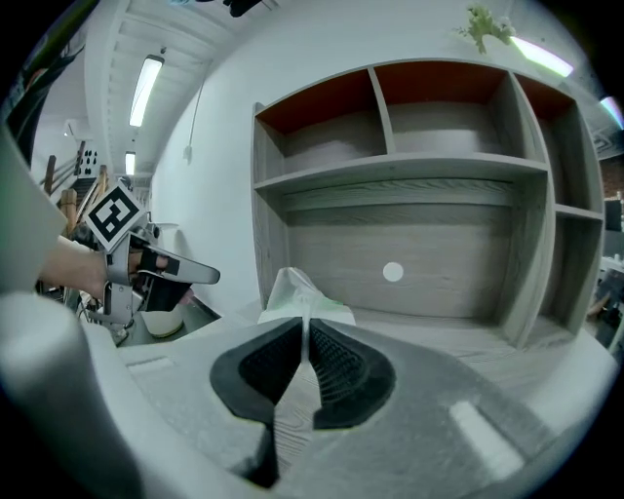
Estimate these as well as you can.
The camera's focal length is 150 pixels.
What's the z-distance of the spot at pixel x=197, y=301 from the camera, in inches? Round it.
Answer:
About 44 inches.
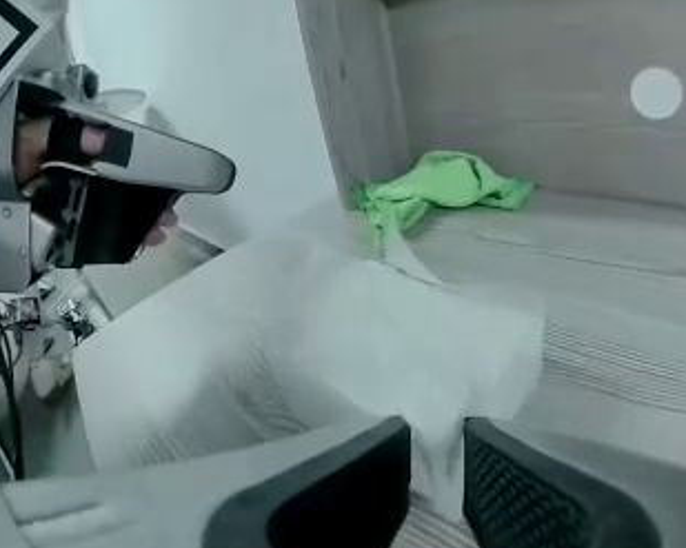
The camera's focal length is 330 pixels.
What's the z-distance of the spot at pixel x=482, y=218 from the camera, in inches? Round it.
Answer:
About 12 inches.
